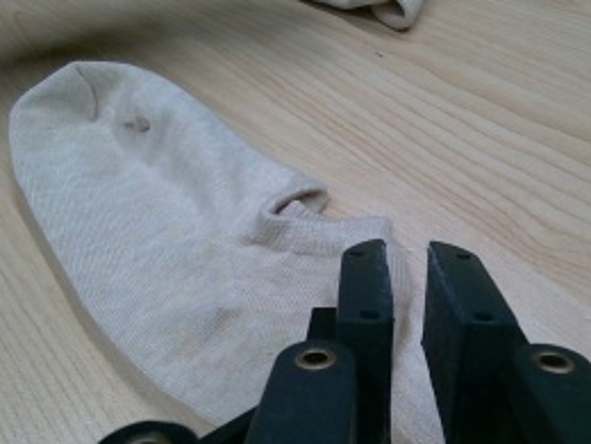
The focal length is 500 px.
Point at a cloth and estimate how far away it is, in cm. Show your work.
Position in the image: (194, 240)
Opposite edges: (200, 415), (324, 218)
Size in the image = sqrt((324 - 200)^2 + (415 - 218)^2) = 233 px
Real size ≈ 7.0 cm
Depth = focal length * real size / size in the image = 500 * 7.0 / 233 = 15.0 cm
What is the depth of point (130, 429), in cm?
6.1
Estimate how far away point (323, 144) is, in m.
0.200
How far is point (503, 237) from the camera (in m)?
0.163
